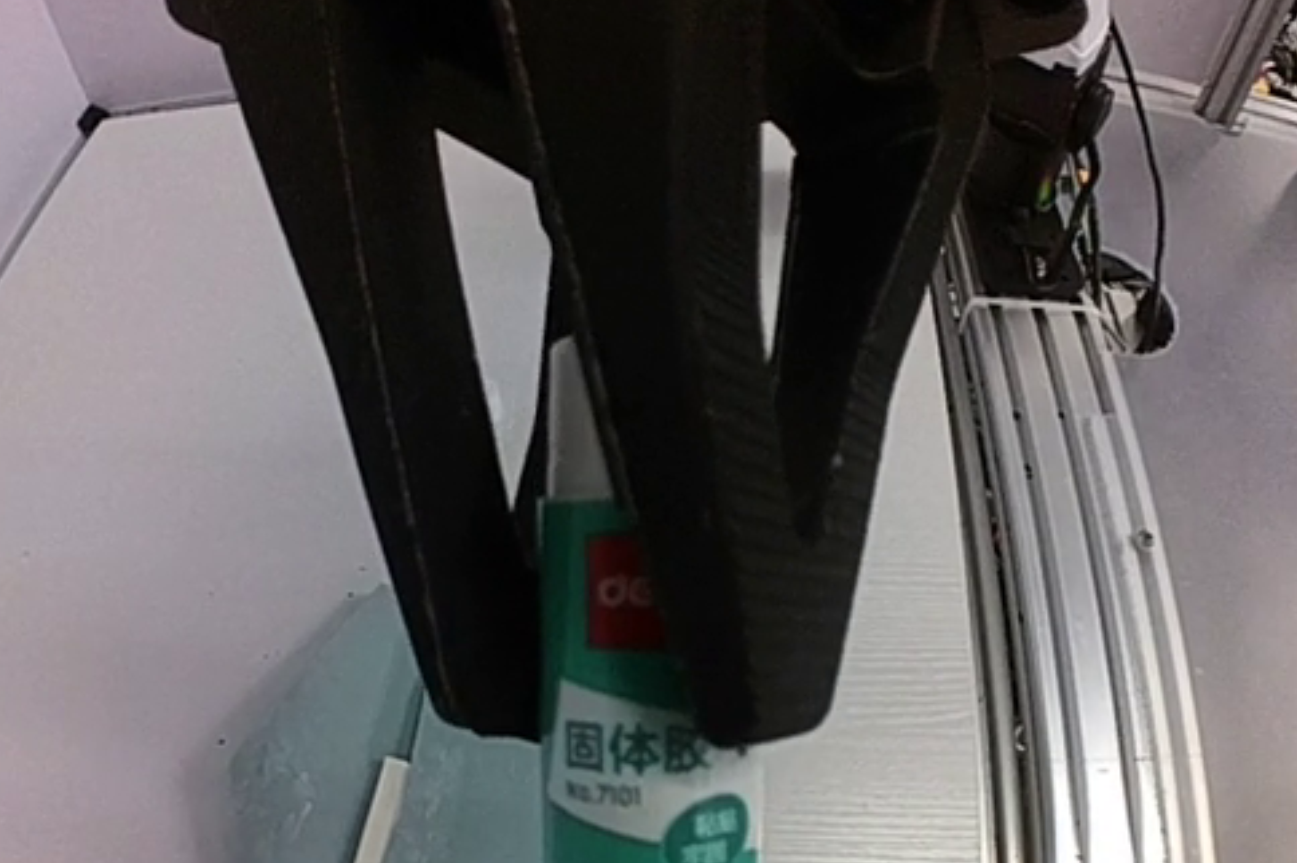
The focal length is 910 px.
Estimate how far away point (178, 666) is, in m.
0.430
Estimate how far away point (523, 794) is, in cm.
40.2
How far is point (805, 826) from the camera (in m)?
0.397
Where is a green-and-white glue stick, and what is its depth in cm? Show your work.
Position in the image: (652, 813)
Opposite edges: (544, 757), (750, 755)
Apparent span = √((750 − 544)² + (757 − 755)²) = 206 px
Actual span ≈ 1.7 cm
Depth = focal length × actual span ÷ apparent span = 910 × 1.7 ÷ 206 = 7.5 cm
